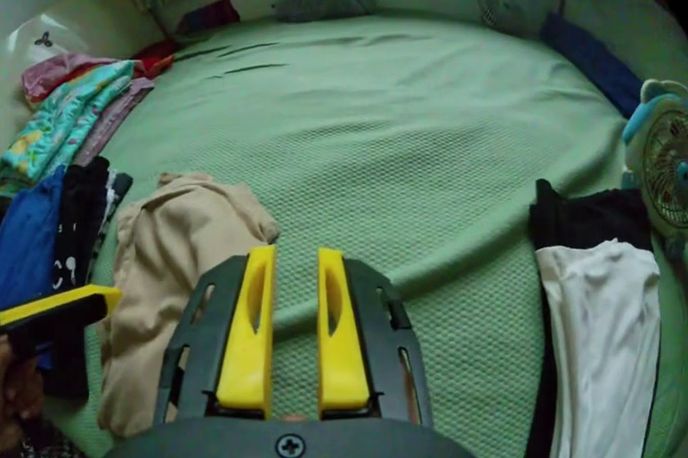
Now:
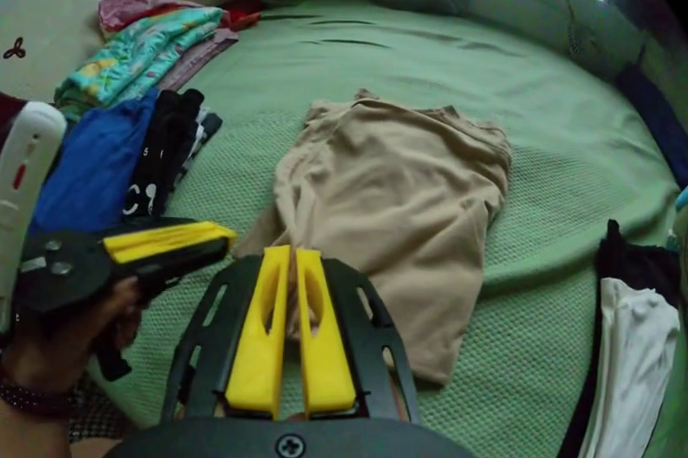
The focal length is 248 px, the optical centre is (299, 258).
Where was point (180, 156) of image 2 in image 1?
[94, 223]
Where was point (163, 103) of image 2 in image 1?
[69, 178]
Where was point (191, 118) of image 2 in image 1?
[100, 185]
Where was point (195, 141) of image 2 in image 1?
[107, 205]
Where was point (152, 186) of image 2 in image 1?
[71, 258]
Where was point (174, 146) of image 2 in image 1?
[85, 216]
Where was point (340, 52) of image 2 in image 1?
[240, 81]
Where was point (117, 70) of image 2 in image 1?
[41, 144]
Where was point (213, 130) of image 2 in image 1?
[124, 189]
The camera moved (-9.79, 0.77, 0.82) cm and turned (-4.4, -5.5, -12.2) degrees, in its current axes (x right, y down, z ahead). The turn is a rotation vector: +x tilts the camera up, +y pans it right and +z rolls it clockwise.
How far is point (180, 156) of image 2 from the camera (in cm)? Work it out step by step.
Match in image 1: (94, 223)
Lens distortion: too large to triangulate
Estimated depth ≈ 33.5 cm
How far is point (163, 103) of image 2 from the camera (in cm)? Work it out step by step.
Match in image 1: (69, 178)
Lens distortion: too large to triangulate
Estimated depth ≈ 28.7 cm
